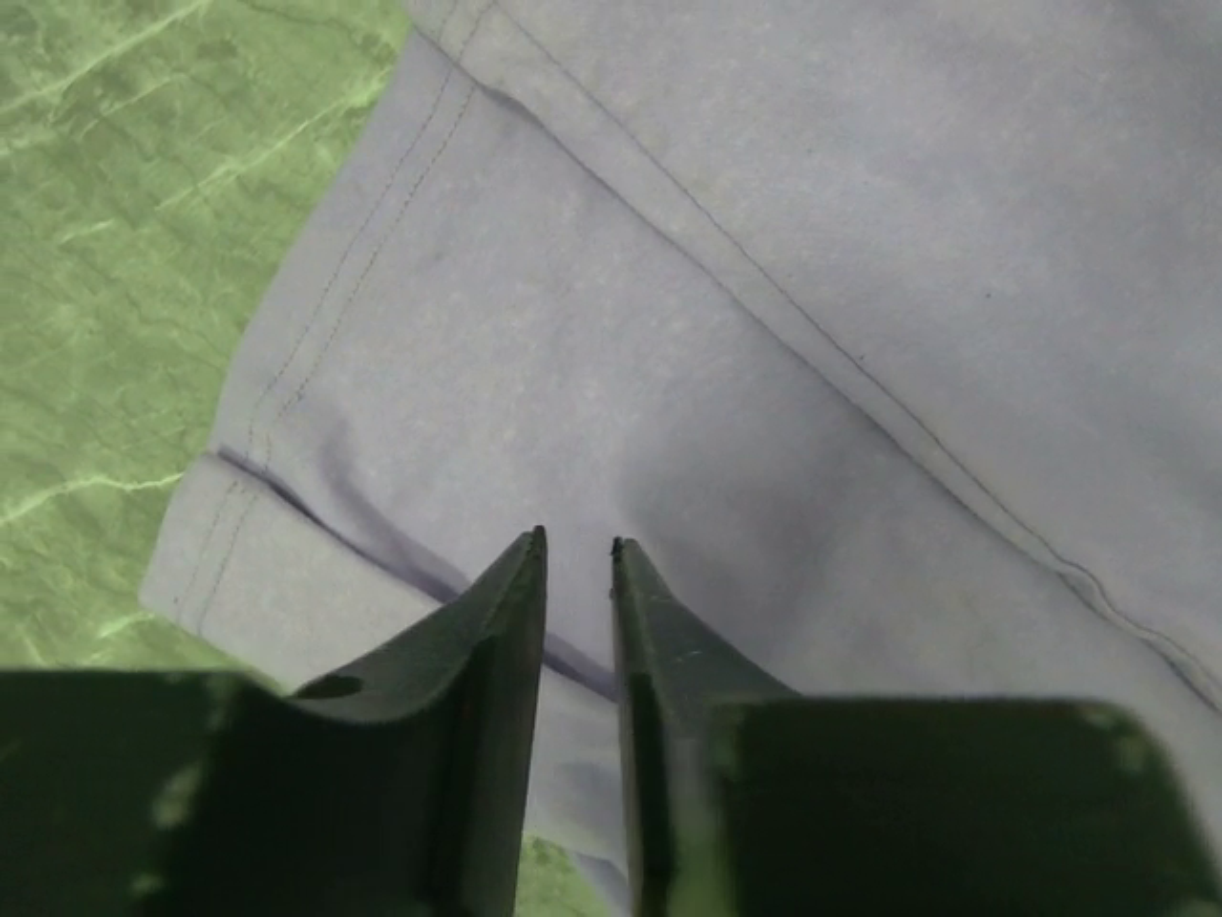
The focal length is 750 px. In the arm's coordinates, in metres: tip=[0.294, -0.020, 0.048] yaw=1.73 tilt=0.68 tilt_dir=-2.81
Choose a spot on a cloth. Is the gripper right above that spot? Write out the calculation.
Cloth: at (821, 300)
Spot straight below the gripper: (608, 500)
Gap right in the picture ≈ 0.049 m
Gap up in the picture ≈ 0.050 m
Picture right, in the arm's axes = (cos(yaw), sin(yaw)) = (cos(1.73), sin(1.73)) = (-0.159, 0.987)
Picture up, in the arm's axes = (-sin(yaw), cos(yaw)) = (-0.987, -0.159)
Move = gap right × picture right + gap up × picture up = 0.049 × (-0.159, 0.987) + 0.050 × (-0.987, -0.159) = (-0.057, 0.040) m
New position = tip + move = (0.294, -0.020) + (-0.057, 0.040) = (0.237, 0.020) m
Distance to move = √((-0.057)² + 0.040²) = 0.070 m
Lined up (within 0.02 m)? 0.070 ≥ 0.02, so no
